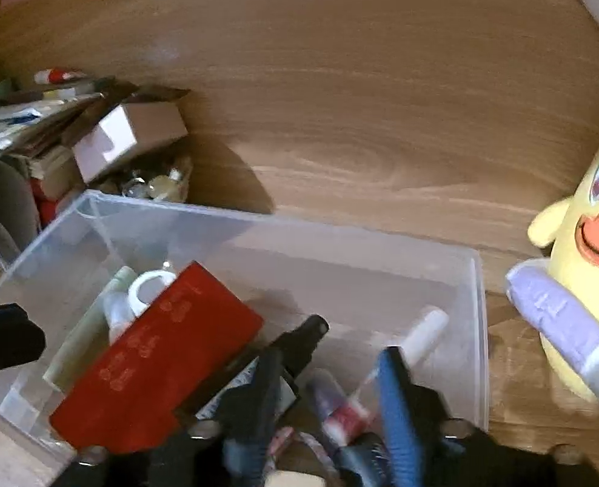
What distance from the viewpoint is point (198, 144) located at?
1.059ft

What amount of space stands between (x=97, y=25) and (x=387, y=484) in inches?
16.18

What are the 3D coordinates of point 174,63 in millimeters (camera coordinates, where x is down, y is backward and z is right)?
(-153, -281, -108)

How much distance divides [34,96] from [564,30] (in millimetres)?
451

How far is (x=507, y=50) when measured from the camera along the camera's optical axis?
0.641 feet

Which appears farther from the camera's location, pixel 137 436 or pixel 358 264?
pixel 358 264

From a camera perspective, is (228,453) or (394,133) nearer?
(228,453)

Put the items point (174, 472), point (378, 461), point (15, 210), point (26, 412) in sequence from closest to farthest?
1. point (174, 472)
2. point (378, 461)
3. point (26, 412)
4. point (15, 210)

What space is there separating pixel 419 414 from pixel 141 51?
1.108ft

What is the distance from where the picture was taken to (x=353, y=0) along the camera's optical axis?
8.35 inches

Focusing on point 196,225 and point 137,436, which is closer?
point 137,436

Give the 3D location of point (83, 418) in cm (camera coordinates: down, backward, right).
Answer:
(8.5, -15.1, -11.1)

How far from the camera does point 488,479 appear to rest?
55 mm

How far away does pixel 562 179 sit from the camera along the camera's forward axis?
0.758 ft

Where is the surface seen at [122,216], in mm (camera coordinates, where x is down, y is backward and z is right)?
(-20, -237, -122)

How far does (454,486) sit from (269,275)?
180 mm

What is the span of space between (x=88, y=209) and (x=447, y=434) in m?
0.256

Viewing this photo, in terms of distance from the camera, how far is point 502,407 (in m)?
0.183

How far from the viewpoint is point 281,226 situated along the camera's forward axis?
0.201 meters

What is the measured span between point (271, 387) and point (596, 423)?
0.216 m

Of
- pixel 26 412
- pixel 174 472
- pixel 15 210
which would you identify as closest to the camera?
pixel 174 472

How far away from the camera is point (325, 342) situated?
0.229 meters

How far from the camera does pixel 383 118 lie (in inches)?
10.19
